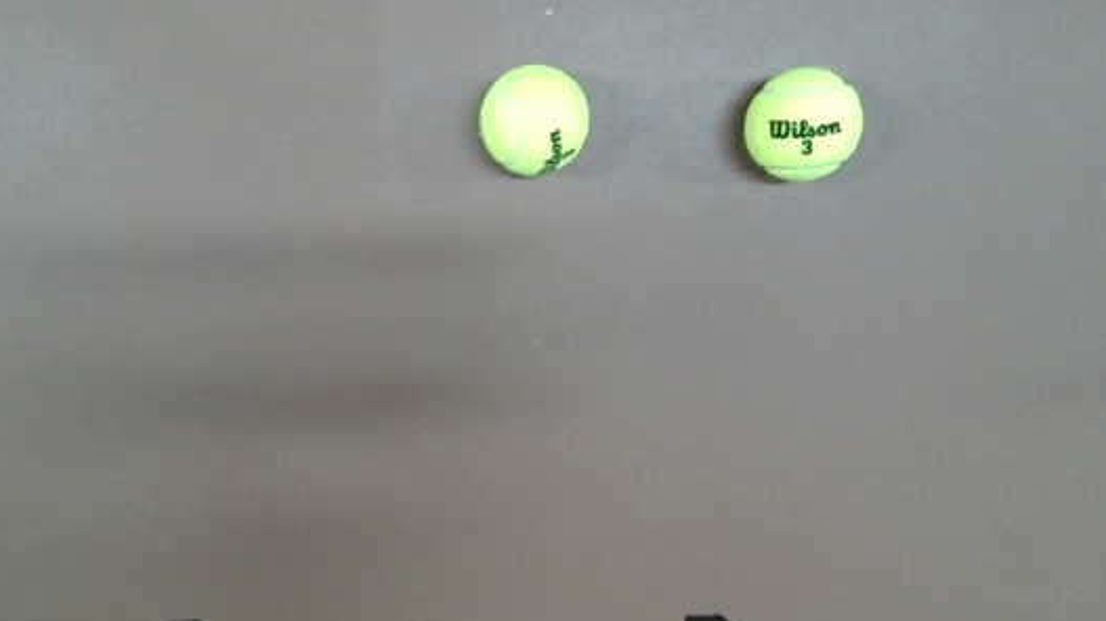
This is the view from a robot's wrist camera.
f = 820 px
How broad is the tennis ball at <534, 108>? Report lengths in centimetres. 6.6 centimetres, roughly.
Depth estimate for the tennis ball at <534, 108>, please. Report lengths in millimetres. Roughly 483 millimetres from the viewpoint.
